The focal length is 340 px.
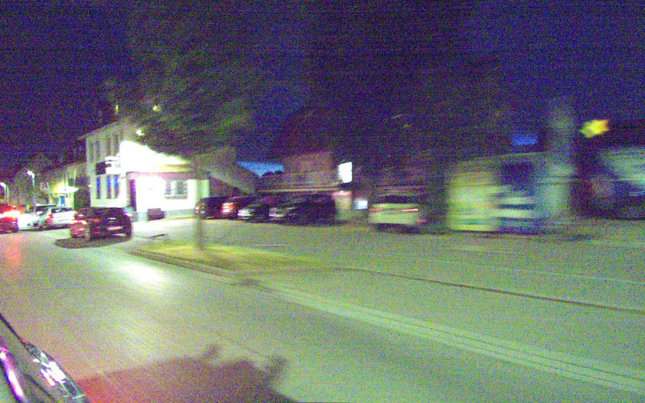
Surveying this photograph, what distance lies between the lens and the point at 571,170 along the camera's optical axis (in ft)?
44.8

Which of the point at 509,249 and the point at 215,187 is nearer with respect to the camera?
the point at 509,249

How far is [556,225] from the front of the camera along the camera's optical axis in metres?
9.69

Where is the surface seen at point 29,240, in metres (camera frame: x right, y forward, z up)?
(-13.05, 15.18, -1.76)

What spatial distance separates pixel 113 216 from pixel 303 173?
16.0m

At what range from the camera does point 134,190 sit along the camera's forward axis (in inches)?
981

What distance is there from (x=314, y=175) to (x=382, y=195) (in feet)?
51.2

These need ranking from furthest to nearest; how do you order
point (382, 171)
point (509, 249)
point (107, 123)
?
point (107, 123)
point (382, 171)
point (509, 249)

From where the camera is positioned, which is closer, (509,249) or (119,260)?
(509,249)

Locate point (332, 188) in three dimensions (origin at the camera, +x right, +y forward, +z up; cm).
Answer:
(108, 2474, 88)

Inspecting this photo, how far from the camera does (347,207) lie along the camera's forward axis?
25.9m

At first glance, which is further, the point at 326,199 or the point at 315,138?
the point at 315,138

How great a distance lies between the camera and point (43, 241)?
48.0 ft

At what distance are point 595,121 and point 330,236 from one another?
43.9m

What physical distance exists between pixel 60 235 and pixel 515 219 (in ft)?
66.6

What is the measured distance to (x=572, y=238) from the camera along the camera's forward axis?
8.58 m

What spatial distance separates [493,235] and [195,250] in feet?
28.1

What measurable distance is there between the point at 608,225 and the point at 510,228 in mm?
3601

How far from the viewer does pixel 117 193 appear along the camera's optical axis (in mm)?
25316

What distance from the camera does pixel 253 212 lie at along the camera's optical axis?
64.3 ft

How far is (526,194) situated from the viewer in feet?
30.7

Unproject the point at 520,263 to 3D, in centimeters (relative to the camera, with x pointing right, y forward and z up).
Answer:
(400, 659, -121)

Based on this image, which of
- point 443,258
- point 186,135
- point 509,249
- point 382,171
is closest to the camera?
point 443,258
